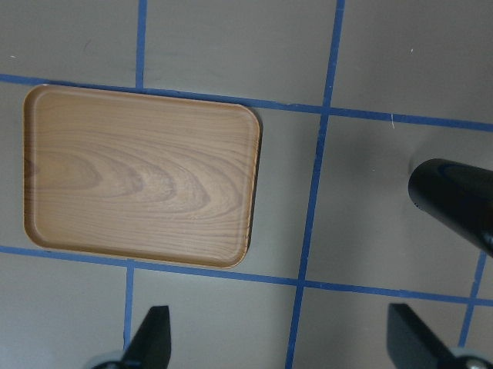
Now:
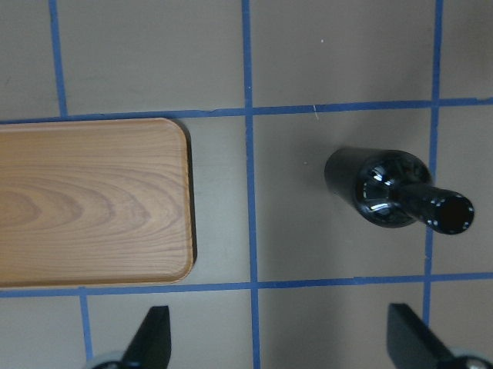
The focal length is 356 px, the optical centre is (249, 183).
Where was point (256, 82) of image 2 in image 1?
[339, 82]
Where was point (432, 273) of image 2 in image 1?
[477, 297]
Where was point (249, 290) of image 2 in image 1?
[295, 287]
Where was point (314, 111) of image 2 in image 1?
[391, 119]
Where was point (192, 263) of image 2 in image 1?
[245, 252]
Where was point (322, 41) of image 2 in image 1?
[412, 50]
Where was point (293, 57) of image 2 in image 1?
[381, 62]
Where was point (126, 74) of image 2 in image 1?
[209, 55]
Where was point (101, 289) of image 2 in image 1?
[149, 264]
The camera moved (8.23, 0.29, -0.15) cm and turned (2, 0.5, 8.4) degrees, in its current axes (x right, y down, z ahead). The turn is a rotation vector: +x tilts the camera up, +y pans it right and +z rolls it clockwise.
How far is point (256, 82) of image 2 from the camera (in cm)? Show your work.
In image 1: (339, 82)
Lens distortion: small
With the camera's turn undone = (339, 82) rotated by (-2, -0.5, -8.4) degrees = (320, 84)
Shift in x = 320 - 256 = 64 px
Pixels from centre = 320 - 249 = 71 px
Depth = (focal length * move right - pixels from centre * move ahead) / shift = (356 * 8.23 - 71 * (-0.15)) / 64 = (2929.88 - (-10.65)) / 64 = 2940.53 / 64 = 45.9 cm
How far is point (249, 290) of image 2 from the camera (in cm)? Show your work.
In image 1: (295, 287)
Lens distortion: small
With the camera's turn undone = (295, 287) rotated by (-2, -0.5, -8.4) degrees = (308, 293)
Shift in x = 308 - 249 = 59 px
Pixels from centre = 308 - 249 = 59 px
Depth = (focal length * move right - pixels from centre * move ahead) / shift = (356 * 8.23 - 59 * (-0.15)) / 59 = (2929.88 - (-8.85)) / 59 = 2938.73 / 59 = 49.8 cm
